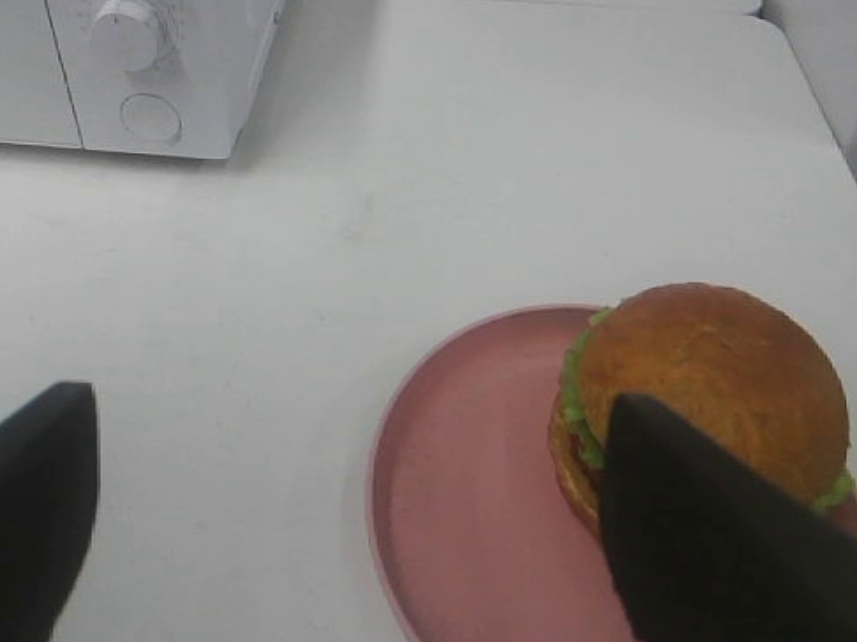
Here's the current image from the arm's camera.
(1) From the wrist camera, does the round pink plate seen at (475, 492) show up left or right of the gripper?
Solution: right
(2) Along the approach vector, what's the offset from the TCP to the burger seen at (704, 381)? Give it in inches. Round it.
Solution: 7 in
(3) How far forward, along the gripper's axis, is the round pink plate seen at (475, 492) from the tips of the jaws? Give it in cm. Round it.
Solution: 22 cm
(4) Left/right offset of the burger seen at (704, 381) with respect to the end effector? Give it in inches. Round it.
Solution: 5 in to the right
